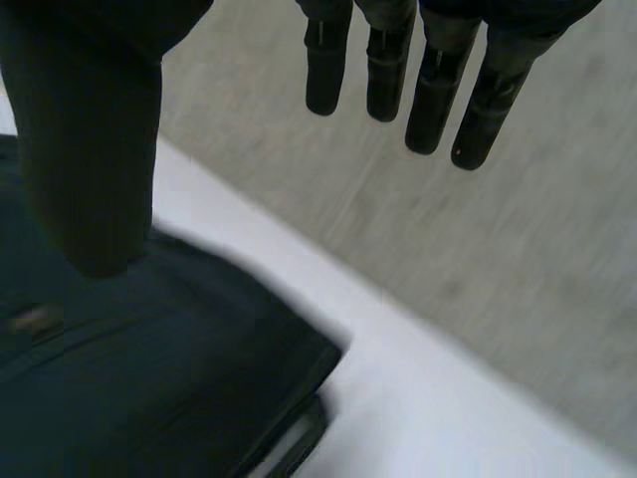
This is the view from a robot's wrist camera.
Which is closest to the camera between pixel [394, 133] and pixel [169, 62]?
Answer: pixel [394, 133]
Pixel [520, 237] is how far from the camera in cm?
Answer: 52.1
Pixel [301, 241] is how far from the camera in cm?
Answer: 67.4
